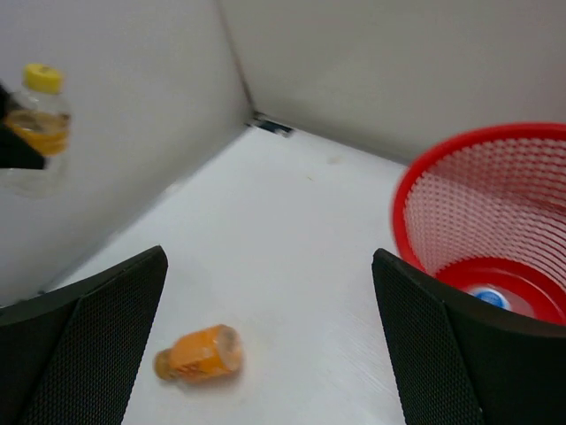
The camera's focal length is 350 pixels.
To move the view from the bottle near (207, 353) over to the yellow cap near (42, 79), should the frame pan right or left?
left
If the yellow cap near (42, 79) tows the bottle near (207, 353) behind it, which way is the pair heading in the image, left or right?
left
Would it be a mistake to say the yellow cap near (42, 79) is bigger than the bottle near (207, 353)?
yes
If the yellow cap near (42, 79) rested centered on top of the bottle near (207, 353), would it hide the bottle near (207, 353) from a camera looking straight down?
no
